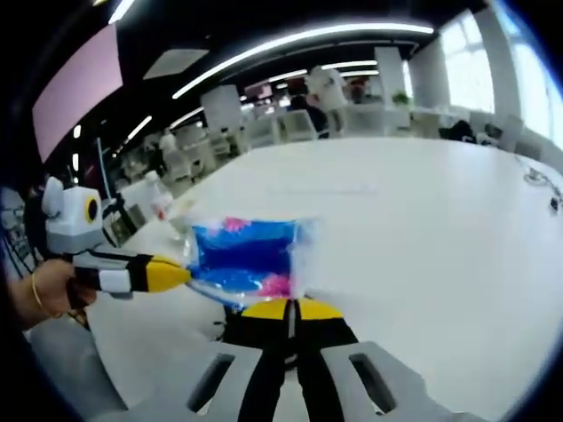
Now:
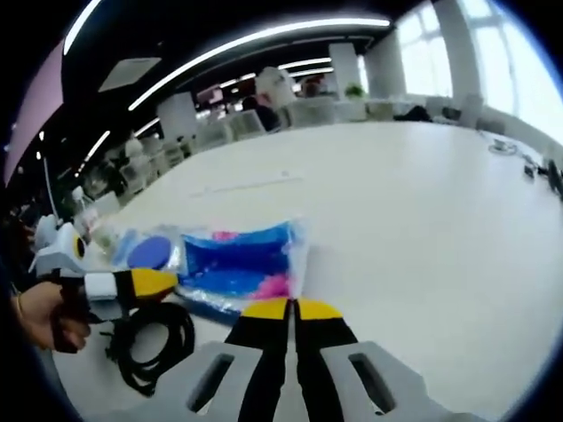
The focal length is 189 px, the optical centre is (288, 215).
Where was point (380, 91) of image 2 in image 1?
[425, 101]
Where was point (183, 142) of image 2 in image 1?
[229, 133]
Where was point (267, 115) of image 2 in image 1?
[317, 116]
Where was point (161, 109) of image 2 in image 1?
[205, 99]
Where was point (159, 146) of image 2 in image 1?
[202, 134]
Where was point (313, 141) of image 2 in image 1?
[378, 155]
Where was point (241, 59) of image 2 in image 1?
[287, 57]
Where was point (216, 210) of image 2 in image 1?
[308, 212]
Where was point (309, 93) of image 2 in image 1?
[355, 96]
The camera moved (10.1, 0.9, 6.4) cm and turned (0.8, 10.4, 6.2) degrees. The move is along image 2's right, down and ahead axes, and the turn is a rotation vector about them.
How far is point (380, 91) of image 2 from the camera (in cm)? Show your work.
In image 1: (425, 101)
Lens distortion: too large to triangulate
Estimated depth ≈ 370.0 cm
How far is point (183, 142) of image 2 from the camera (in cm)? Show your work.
In image 1: (229, 133)
Lens distortion: too large to triangulate
Estimated depth ≈ 313.6 cm
